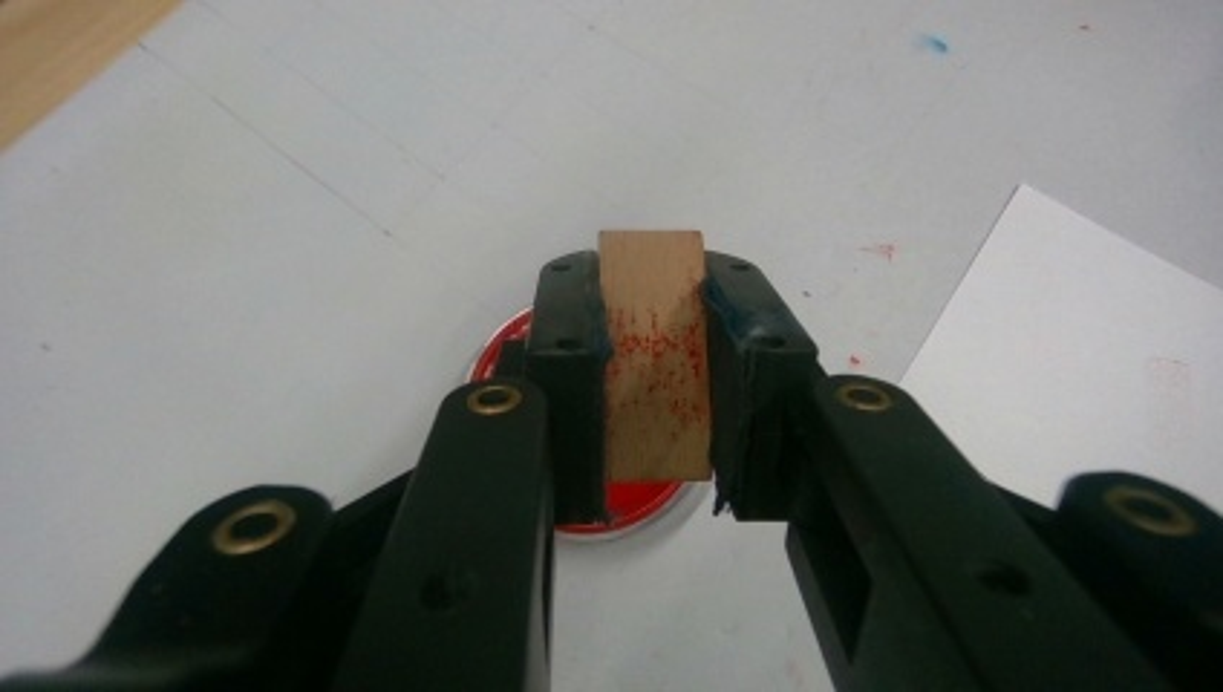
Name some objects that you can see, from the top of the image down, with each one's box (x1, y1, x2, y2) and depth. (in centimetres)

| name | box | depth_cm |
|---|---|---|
| white paper sheet | [903, 187, 1223, 507] | 20.7 |
| red round container | [467, 309, 684, 539] | 18.3 |

